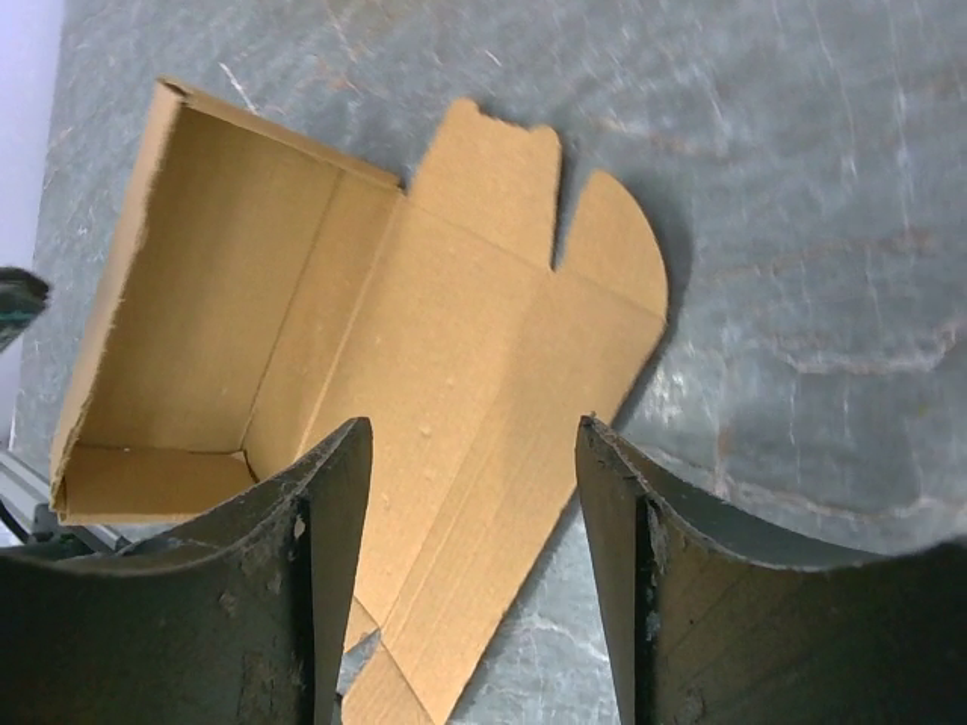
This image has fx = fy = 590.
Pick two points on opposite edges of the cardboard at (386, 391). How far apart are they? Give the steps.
Actual span ≈ 20.1 cm
Endpoints: (115, 240), (570, 494)
Span in pixels = sqrt((570 - 115)^2 + (494 - 240)^2) = 521 px
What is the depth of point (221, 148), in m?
0.246
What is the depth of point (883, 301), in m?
0.156
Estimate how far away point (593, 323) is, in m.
0.205
